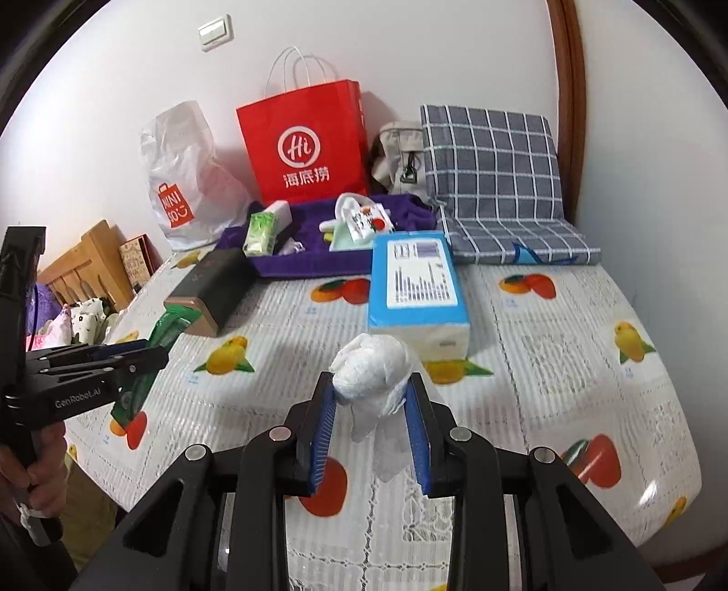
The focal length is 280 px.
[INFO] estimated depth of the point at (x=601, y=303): 280 mm
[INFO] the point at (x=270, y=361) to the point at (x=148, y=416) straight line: 179 mm
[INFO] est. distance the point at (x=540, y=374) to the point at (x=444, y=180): 339 mm
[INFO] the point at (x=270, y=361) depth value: 291 mm
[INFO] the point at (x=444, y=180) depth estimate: 431 mm
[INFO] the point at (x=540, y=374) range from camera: 225 mm
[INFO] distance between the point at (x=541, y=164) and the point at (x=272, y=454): 568 mm
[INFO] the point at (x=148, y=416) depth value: 241 mm
